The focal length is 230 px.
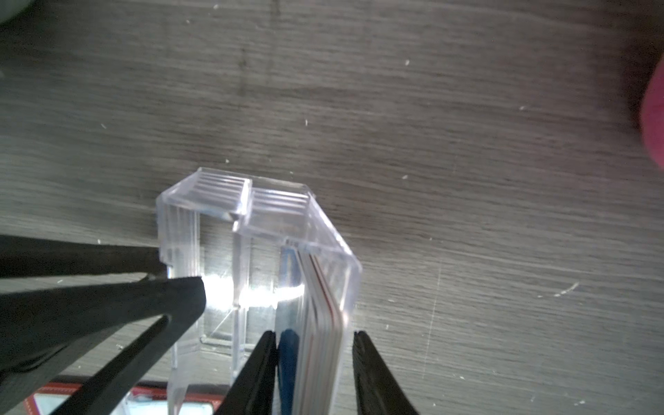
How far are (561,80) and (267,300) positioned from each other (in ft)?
0.557

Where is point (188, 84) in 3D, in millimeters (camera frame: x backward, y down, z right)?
(-111, -56, -62)

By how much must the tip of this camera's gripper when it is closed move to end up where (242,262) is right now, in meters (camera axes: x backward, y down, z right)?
(-0.036, -0.023, -0.041)

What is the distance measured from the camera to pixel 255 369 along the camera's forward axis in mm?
75

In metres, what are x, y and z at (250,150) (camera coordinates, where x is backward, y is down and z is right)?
(-0.116, -0.027, -0.034)

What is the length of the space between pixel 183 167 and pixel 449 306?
0.158m

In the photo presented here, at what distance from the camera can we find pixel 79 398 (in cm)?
6.7

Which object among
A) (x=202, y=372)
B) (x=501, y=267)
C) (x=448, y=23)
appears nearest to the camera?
(x=448, y=23)

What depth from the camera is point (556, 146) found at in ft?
0.339

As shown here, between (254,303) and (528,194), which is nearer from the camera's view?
(528,194)

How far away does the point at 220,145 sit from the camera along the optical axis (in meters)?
0.117

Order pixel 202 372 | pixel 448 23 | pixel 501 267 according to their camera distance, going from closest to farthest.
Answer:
pixel 448 23, pixel 501 267, pixel 202 372

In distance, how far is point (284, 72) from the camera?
10.6 centimetres

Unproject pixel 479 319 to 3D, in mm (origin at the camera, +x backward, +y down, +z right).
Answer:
(-127, 56, 88)

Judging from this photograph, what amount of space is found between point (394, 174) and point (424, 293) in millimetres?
64

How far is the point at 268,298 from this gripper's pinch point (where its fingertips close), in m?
0.049

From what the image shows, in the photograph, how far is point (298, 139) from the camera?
0.370 ft

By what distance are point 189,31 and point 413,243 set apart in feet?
0.468

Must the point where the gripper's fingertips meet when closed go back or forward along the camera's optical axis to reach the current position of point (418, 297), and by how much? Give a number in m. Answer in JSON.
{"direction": "forward", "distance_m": 0.033}

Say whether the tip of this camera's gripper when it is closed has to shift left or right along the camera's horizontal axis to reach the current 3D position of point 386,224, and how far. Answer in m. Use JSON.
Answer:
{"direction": "right", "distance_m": 0.036}

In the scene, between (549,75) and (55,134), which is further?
(55,134)

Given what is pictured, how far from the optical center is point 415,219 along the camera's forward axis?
0.117 m

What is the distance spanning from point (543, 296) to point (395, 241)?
3.22 inches

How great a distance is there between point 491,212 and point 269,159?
112 mm

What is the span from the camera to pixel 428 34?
0.321ft

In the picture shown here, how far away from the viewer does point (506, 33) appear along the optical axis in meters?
0.095

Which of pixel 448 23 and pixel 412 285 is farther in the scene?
pixel 412 285
